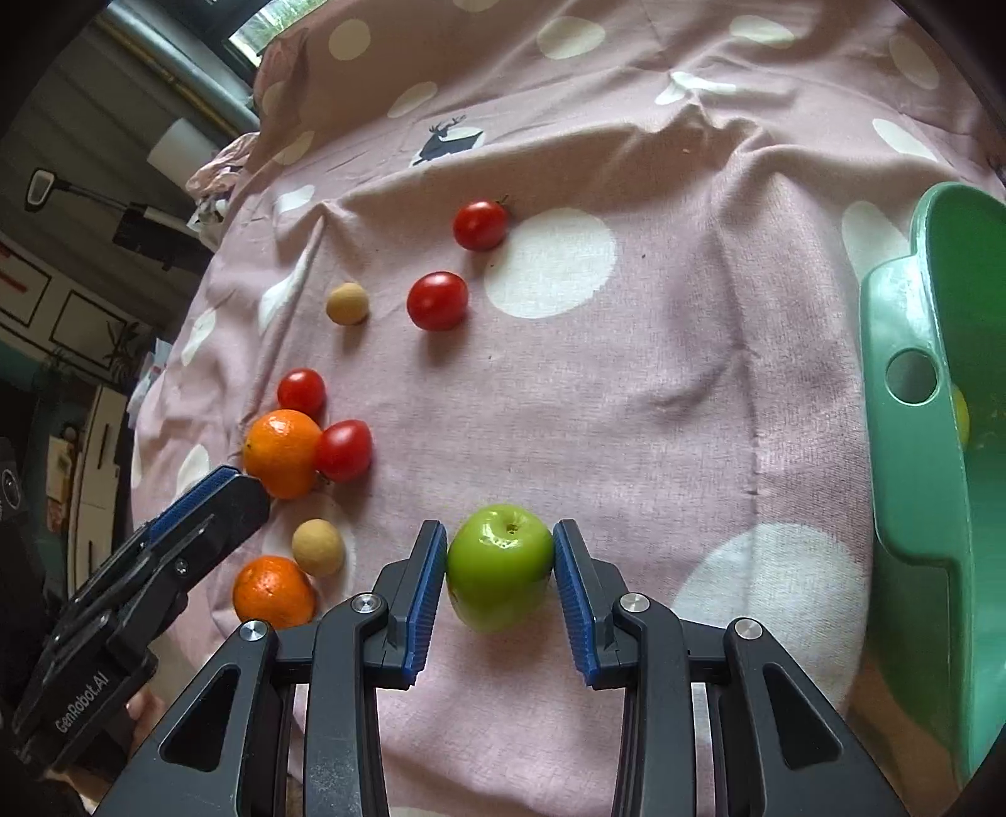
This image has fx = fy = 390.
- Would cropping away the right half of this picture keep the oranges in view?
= yes
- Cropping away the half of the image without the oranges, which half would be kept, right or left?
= left
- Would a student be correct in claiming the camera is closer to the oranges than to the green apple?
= no
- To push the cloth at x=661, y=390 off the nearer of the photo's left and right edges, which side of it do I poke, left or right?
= left
